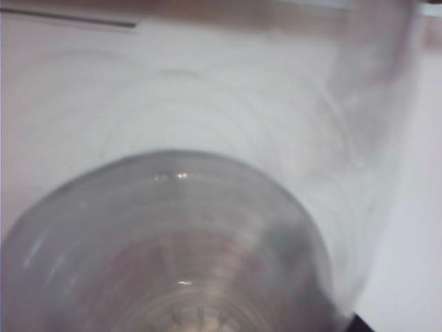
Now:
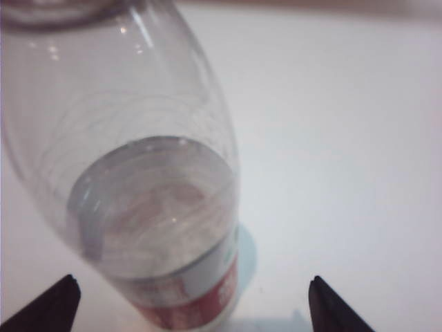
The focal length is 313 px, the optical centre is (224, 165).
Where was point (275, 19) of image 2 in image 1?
[292, 43]
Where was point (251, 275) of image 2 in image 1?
out of view
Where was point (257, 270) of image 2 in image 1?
out of view
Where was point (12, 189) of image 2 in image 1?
out of view
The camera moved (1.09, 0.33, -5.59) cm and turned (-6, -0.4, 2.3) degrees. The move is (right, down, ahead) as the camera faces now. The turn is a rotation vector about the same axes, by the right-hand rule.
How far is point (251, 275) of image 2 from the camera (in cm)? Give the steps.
In image 1: out of view, so can't triangulate
Depth by eye ≈ 23.1 cm
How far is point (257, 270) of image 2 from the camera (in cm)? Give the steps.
In image 1: out of view, so can't triangulate
Depth by eye ≈ 23.3 cm
